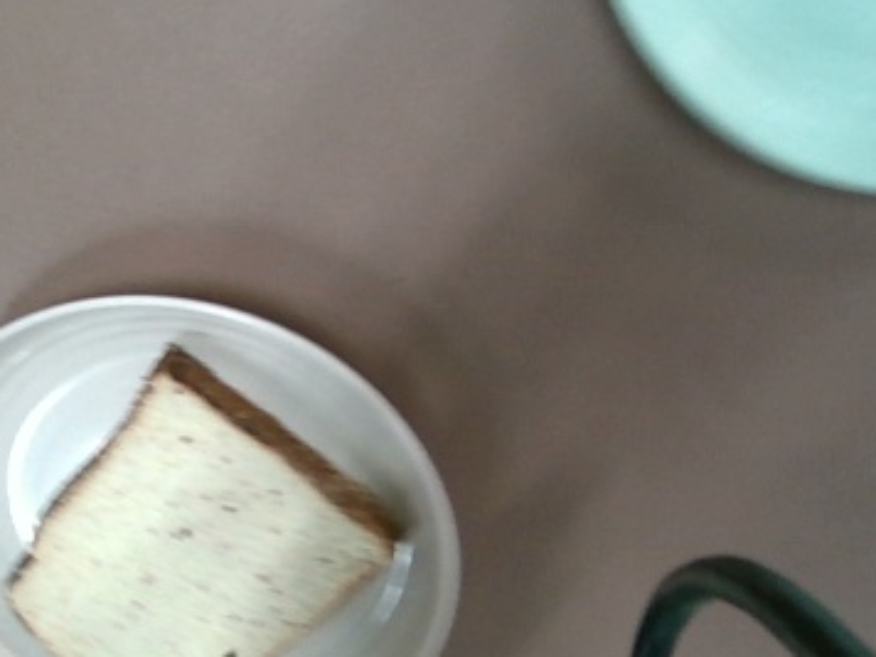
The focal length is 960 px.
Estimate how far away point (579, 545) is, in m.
0.347
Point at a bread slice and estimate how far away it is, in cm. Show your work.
Location: (210, 537)
Edge pixels: (82, 473), (299, 638)
Apparent span = √((299 − 82)² + (638 − 473)²) = 273 px
Physical span ≈ 10.1 cm
Distance = focal length × physical span / apparent span = 960 × 10.1 / 273 = 35.5 cm
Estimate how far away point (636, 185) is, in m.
0.289
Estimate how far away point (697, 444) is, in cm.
32.5
